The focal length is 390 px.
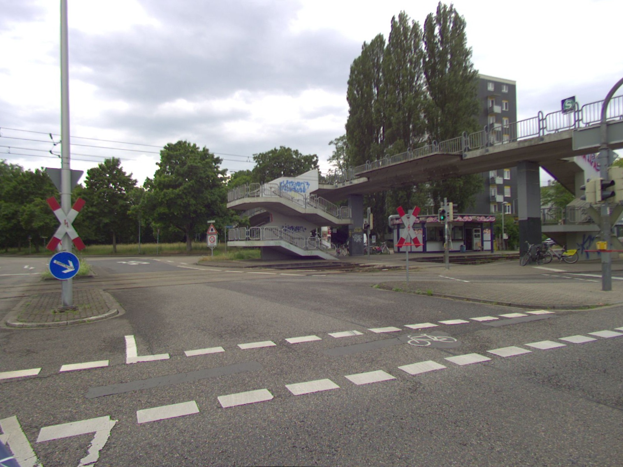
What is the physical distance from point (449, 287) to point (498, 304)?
2.61 metres

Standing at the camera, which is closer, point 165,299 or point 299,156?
point 165,299

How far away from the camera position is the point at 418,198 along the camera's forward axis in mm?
56469

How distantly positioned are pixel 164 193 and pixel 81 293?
31.3 metres

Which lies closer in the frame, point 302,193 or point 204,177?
point 302,193

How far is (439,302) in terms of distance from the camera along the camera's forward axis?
9010 millimetres

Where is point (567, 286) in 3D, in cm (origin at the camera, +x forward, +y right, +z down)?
(1146, 712, 143)

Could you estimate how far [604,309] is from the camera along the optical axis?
26.3 ft

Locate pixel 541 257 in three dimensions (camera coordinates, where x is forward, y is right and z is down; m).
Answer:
(19.95, 11.18, 1.13)

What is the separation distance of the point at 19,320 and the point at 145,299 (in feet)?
11.6

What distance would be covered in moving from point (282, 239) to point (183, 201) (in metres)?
21.3

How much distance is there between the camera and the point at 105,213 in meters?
46.0

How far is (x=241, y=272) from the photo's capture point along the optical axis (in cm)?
2080

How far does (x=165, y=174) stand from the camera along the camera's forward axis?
4597 centimetres

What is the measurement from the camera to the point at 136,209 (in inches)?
1681

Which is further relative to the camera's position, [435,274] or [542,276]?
[435,274]

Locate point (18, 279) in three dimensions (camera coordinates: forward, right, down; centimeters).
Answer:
(1796, -1429, 218)

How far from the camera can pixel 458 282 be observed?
13.0 metres

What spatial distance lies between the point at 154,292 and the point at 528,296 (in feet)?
34.1

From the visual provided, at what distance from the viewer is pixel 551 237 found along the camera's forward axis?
24346 millimetres

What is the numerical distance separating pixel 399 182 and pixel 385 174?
1.29 m

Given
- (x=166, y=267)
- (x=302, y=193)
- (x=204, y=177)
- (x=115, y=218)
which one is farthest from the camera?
(x=115, y=218)

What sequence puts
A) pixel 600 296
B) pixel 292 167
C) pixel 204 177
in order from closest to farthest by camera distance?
pixel 600 296
pixel 204 177
pixel 292 167
